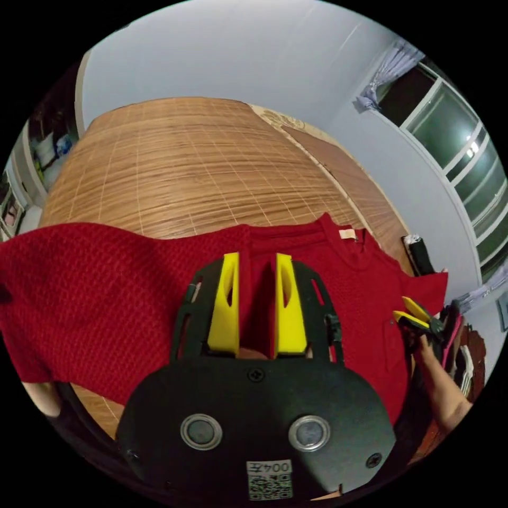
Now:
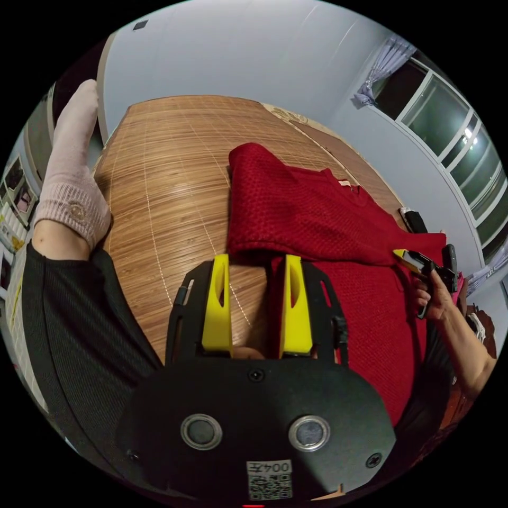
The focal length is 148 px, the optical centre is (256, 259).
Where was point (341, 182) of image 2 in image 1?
[341, 233]
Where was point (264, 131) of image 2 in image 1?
[241, 148]
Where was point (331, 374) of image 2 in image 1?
on the gripper
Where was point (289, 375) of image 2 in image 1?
on the gripper
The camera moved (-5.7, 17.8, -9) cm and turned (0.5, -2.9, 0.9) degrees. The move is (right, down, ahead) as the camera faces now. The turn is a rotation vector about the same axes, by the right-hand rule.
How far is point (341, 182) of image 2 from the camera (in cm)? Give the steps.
Match in image 1: (341, 233)
Lens distortion: too large to triangulate
Estimated depth ≈ 38.3 cm
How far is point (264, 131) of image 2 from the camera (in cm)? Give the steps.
Match in image 1: (241, 148)
Lens distortion: too large to triangulate
Estimated depth ≈ 42.0 cm
